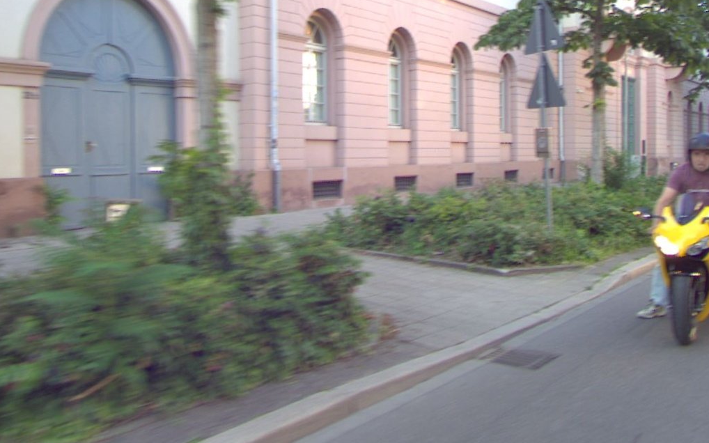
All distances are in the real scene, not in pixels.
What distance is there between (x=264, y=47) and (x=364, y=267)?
6.21 metres

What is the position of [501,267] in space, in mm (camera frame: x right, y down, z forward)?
(1803, 526, 8737)

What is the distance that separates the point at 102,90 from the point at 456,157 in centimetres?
1125

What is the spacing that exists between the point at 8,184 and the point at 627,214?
9.25 metres

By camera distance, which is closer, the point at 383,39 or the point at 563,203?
the point at 563,203

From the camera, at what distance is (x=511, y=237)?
9.11 meters

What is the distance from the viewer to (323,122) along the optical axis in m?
15.3

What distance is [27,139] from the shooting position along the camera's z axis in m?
9.94

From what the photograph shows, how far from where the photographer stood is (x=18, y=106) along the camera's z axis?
9822 millimetres

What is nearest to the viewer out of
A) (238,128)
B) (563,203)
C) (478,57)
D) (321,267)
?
(321,267)

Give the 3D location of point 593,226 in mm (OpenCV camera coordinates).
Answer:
(3727, 59, 11103)

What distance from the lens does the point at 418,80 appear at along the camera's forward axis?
1769 cm

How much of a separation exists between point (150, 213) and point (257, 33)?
381 inches

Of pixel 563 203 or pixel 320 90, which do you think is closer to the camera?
pixel 563 203

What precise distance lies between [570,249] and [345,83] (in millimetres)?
7483

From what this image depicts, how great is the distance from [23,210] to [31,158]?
0.75m

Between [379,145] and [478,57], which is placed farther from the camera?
[478,57]

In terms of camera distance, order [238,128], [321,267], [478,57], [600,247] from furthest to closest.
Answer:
[478,57] → [238,128] → [600,247] → [321,267]

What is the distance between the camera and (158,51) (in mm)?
11934

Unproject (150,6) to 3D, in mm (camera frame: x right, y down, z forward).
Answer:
(-3563, -3615, 11668)

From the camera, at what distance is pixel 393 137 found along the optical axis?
1723 centimetres

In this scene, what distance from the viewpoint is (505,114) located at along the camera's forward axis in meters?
22.7

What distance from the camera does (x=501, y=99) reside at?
74.4ft
